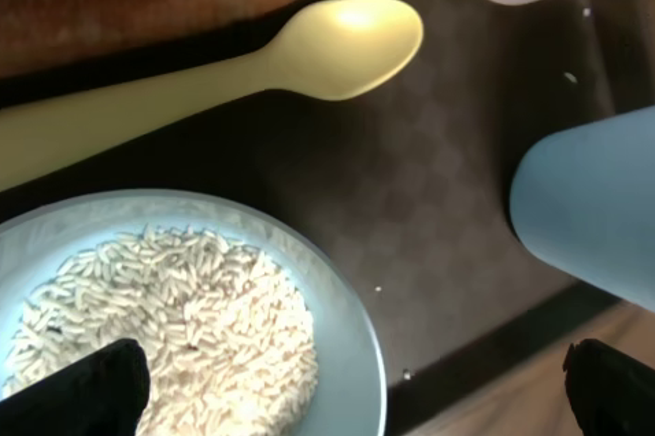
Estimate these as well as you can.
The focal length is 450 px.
wrist image vertical delta from the tool axis to the pale yellow spoon @ [344, 45] = Up by 2 inches.
gripper centering move for the carrot @ [6, 21] = Left by 3 inches, up by 3 inches.
the carrot @ [6, 21] ahead of fingertips along the gripper's axis = 2 inches.
the pale yellow spoon @ [344, 45] depth along approach from fingertips = 4 inches.
